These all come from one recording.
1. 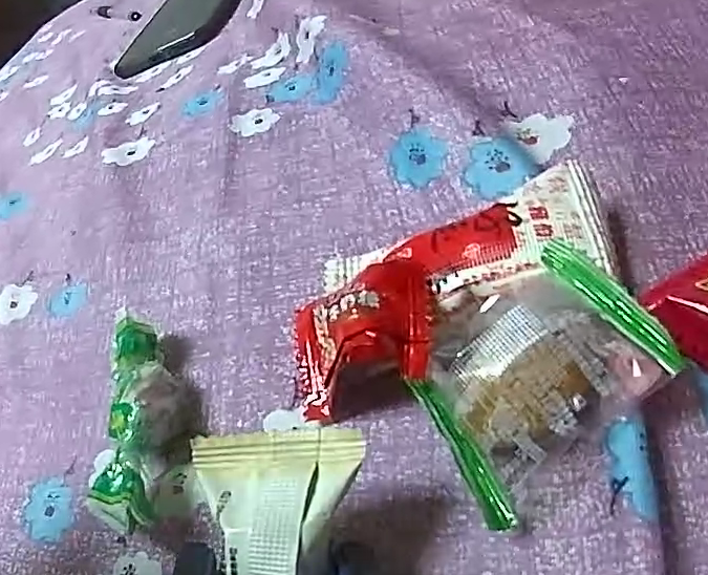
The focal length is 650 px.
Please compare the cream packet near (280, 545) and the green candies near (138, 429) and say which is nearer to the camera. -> The cream packet
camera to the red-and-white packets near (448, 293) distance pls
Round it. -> About 14cm
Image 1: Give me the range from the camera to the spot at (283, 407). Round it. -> About 16cm
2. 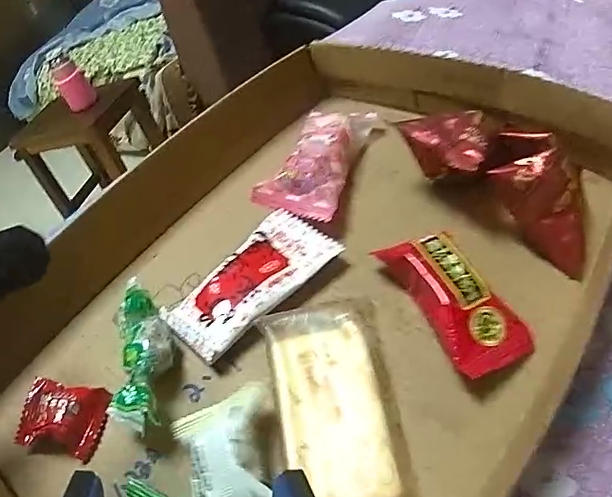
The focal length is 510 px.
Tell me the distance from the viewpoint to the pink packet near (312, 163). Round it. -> About 24cm
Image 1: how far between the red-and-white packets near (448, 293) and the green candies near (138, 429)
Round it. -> About 8cm
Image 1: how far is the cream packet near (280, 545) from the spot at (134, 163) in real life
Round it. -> About 22cm
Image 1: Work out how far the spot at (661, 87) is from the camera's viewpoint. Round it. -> About 18cm
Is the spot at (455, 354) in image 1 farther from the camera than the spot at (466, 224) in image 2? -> No
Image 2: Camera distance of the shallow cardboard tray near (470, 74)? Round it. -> About 26cm
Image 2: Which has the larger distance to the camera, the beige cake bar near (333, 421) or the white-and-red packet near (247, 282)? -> The white-and-red packet
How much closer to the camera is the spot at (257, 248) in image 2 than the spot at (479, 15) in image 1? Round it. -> 4cm
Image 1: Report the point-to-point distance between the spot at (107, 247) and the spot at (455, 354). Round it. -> About 16cm
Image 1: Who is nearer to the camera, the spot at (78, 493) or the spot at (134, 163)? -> The spot at (78, 493)
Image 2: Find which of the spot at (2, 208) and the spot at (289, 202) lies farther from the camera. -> The spot at (2, 208)
